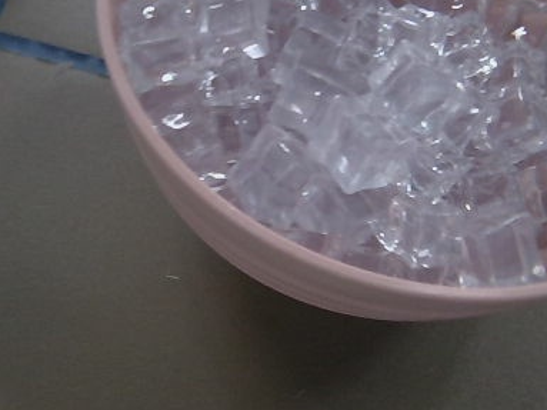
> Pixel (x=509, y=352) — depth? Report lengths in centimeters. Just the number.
26.5
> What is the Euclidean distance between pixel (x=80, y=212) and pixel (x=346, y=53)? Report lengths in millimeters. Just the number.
120
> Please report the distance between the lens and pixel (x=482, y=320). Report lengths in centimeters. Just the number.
27.0
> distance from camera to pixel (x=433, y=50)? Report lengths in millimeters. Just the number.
243
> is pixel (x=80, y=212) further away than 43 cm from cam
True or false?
false
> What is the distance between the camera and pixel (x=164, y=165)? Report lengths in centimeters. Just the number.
17.2
